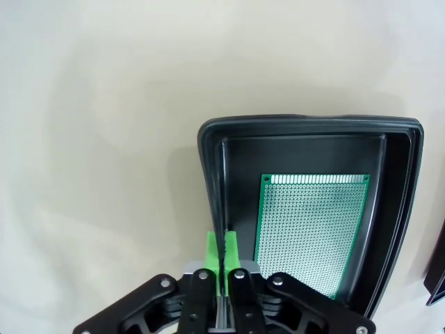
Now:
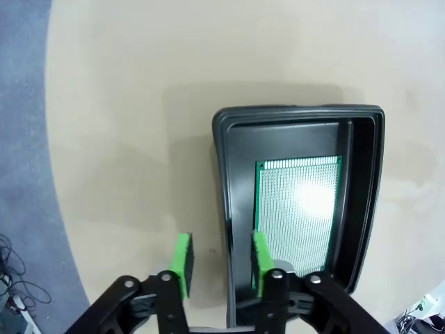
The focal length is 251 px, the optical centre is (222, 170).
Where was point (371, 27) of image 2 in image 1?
[57, 19]
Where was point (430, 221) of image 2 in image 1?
hidden
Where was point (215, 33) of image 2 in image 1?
out of view
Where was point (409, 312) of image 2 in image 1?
out of view
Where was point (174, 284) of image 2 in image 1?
on the gripper
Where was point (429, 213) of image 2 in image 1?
hidden
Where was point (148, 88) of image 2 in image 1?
out of view
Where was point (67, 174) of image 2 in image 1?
out of view
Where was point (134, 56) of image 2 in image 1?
out of view
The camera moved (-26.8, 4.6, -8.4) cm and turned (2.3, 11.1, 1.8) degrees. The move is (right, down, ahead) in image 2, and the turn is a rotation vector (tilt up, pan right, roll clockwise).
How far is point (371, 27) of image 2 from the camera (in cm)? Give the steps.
Same point in image 1: (57, 19)
Lens distortion: too large to triangulate
Estimated depth ≈ 17.8 cm
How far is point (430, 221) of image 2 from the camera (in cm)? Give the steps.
Same point in image 1: hidden, so can't triangulate
Estimated depth ≈ 28.8 cm
